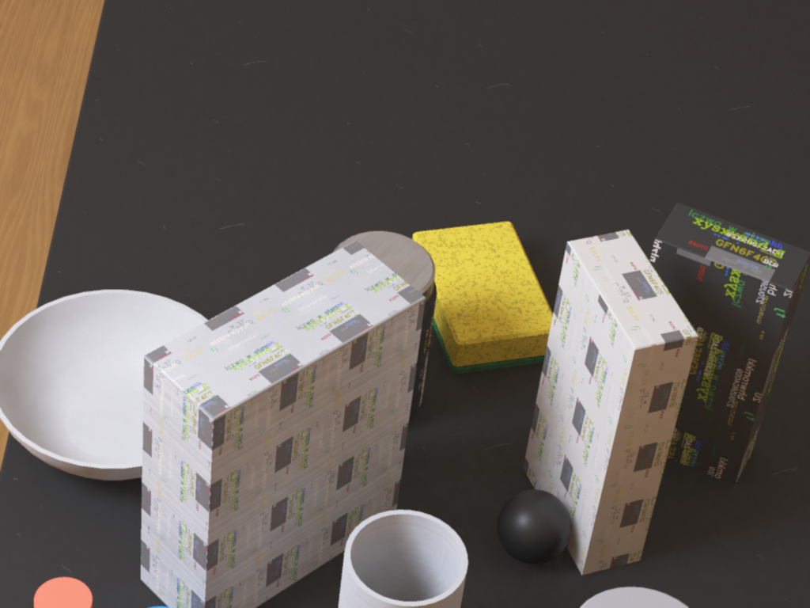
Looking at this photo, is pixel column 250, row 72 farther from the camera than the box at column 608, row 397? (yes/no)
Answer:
yes
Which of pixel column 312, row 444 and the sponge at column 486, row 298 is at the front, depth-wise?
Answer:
pixel column 312, row 444
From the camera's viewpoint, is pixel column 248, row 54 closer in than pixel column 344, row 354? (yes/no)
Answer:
no
